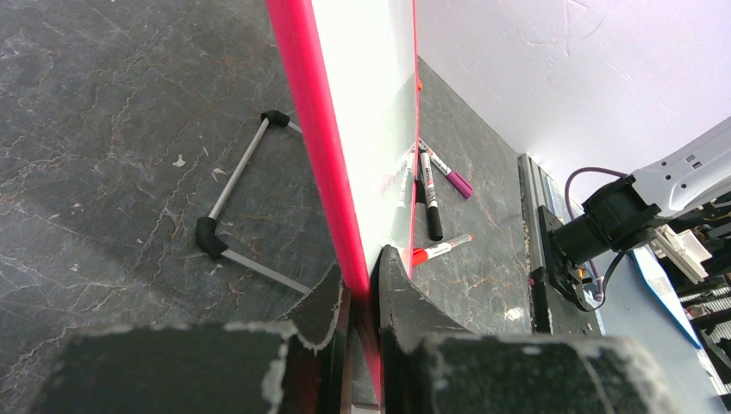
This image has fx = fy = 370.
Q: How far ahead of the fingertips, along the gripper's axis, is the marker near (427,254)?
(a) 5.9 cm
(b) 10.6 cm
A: b
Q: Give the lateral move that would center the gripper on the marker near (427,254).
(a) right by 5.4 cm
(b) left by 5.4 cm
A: a
